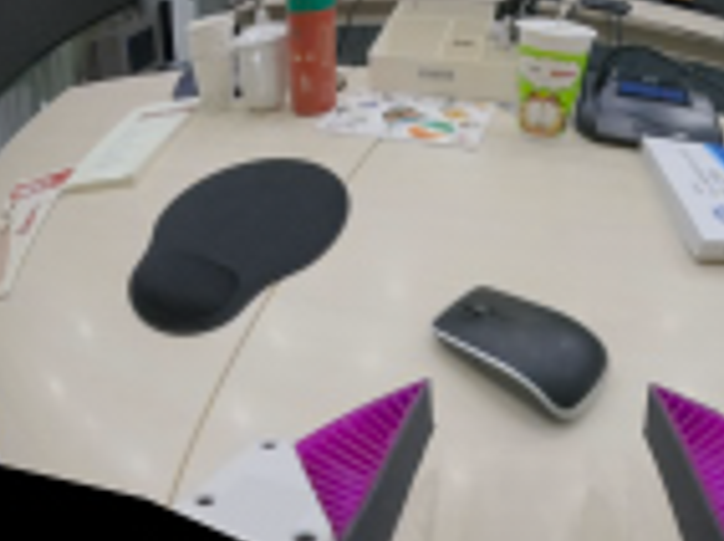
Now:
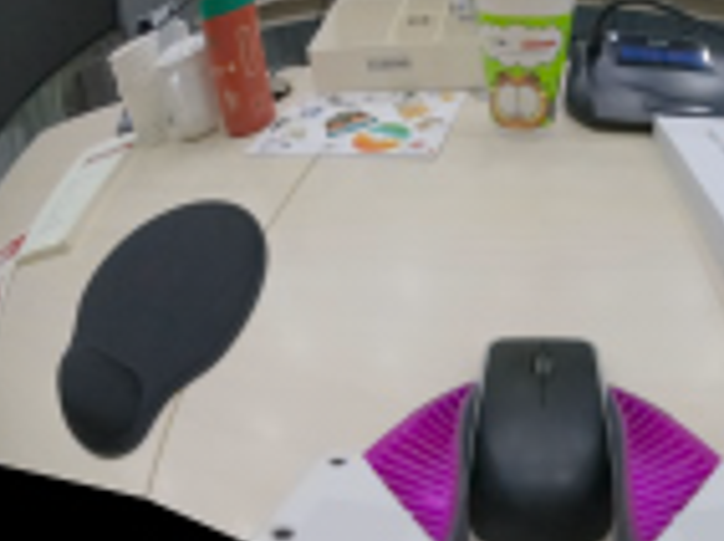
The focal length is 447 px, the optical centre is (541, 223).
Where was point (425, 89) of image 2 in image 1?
[463, 98]
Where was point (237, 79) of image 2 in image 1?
[313, 67]
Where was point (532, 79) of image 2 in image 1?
[554, 98]
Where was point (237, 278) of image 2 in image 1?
[326, 211]
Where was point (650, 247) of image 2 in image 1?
[630, 221]
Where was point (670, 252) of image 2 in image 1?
[644, 225]
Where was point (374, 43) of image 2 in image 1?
[424, 56]
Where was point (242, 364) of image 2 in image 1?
[334, 267]
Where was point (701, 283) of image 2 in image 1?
[664, 245]
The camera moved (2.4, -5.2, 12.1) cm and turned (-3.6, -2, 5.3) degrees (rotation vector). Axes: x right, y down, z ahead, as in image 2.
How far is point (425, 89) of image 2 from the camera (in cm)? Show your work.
In image 1: (463, 98)
Lens distortion: too large to triangulate
Depth ≈ 47.8 cm
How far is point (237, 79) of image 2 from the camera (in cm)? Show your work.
In image 1: (313, 67)
Lens distortion: too large to triangulate
Depth ≈ 36.4 cm
